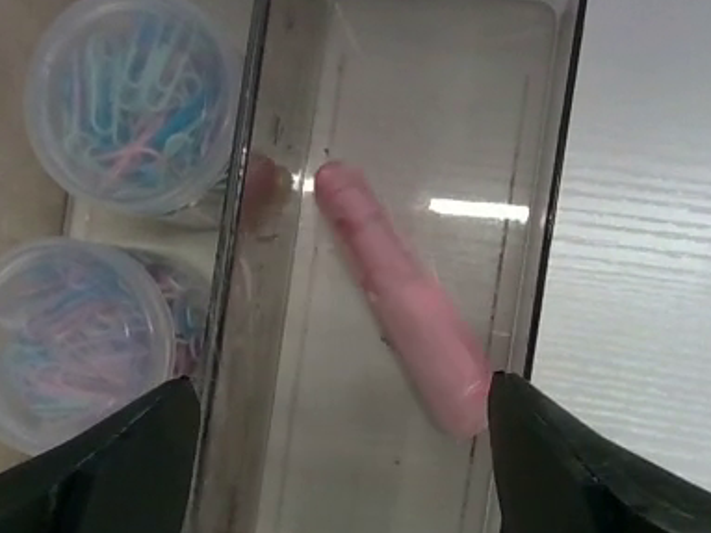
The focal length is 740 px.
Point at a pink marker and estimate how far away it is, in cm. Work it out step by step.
Pixel: (444, 361)
Opposite edges: (328, 165), (483, 428)
Size in pixels = √((483 − 328)² + (428 − 165)²) = 305 px
Physical size ≈ 9.5 cm
Depth = focal length × physical size / size in pixels = 740 × 9.5 / 305 = 23.0 cm
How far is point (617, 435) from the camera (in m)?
0.226
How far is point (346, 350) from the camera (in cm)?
23.3
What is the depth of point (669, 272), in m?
0.224
